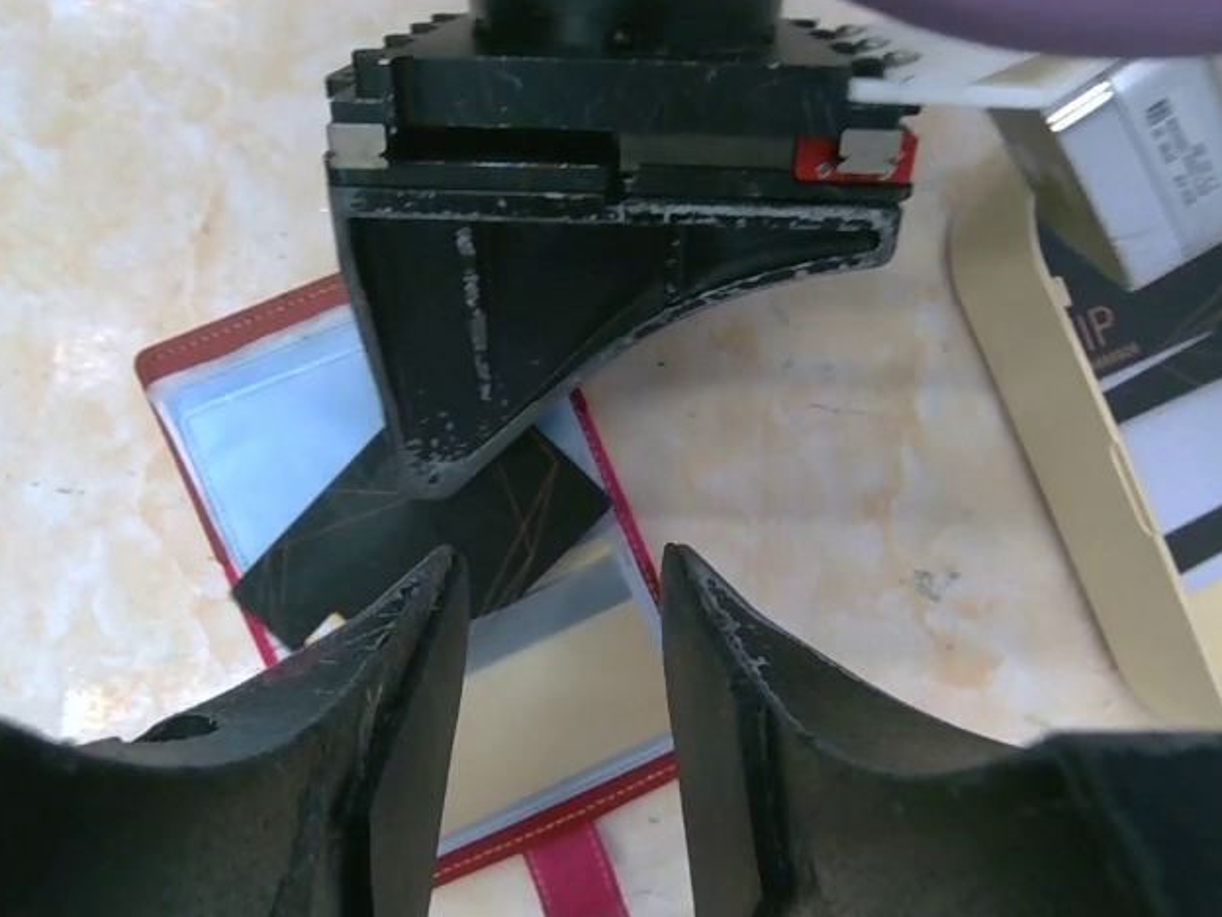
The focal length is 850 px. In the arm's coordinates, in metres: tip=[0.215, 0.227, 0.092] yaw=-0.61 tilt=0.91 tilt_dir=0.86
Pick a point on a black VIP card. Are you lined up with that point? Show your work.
Black VIP card: pixel (531, 504)
Spot straight below the gripper: (530, 540)
Gap right in the picture ≈ 0.001 m
Gap up in the picture ≈ 0.009 m
Picture right, in the arm's axes = (cos(yaw), sin(yaw)) = (cos(-0.61), sin(-0.61)) = (0.820, -0.573)
Picture up, in the arm's axes = (-sin(yaw), cos(yaw)) = (0.573, 0.820)
Move = gap right * picture right + gap up * picture up = 0.001 * (0.820, -0.573) + 0.009 * (0.573, 0.820) = (0.006, 0.007) m
Target = tip + move = (0.215, 0.227) + (0.006, 0.007) = (0.221, 0.234) m
Distance to move = sqrt(0.006^2 + 0.007^2) = 0.009 m
Lined up (within 0.02 m)? 0.009 < 0.02, so yes
